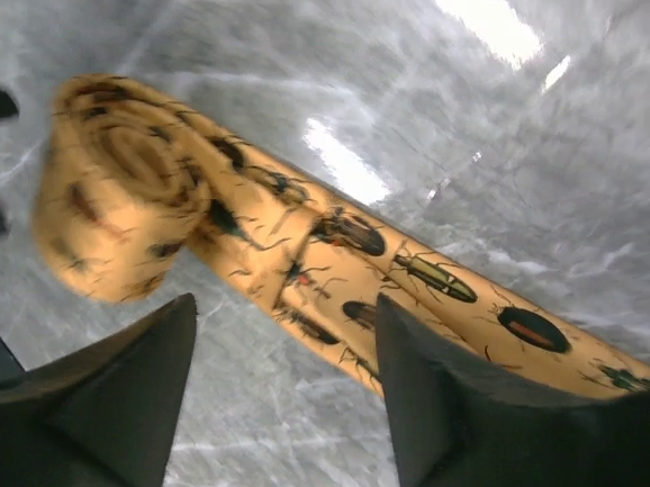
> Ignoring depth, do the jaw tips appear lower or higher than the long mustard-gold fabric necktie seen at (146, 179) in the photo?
Lower.
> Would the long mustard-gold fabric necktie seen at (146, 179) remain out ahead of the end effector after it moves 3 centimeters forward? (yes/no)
Yes.
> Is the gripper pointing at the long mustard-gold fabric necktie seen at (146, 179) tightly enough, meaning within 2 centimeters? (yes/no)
No.
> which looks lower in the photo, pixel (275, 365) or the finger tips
Pixel (275, 365).
